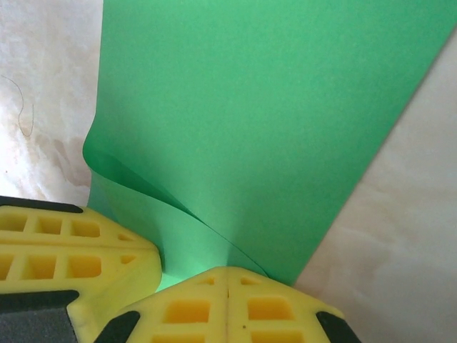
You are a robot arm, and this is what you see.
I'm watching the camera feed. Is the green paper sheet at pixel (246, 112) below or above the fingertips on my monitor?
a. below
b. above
b
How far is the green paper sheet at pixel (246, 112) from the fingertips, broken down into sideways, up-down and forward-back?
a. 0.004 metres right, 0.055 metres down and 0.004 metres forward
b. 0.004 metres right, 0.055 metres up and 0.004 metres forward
b
